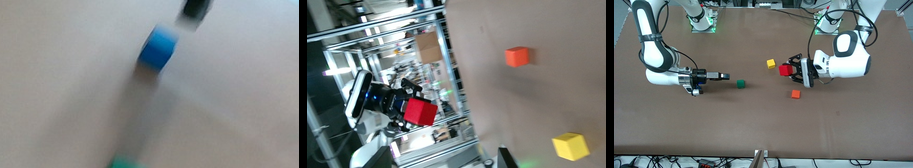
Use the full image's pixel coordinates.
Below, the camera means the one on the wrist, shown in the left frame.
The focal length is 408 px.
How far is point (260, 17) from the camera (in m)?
1.20
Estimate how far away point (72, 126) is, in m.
0.61
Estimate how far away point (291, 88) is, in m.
1.06
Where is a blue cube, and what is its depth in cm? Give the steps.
Position in the image: (157, 49)
Endpoints: (146, 42), (171, 55)
Size in pixels = √((171 - 146)² + (55 - 42)²) = 28 px
True size ≈ 5.2 cm
Depth = focal length × true size / size in pixels = 408 × 5.2 / 28 = 75.8 cm
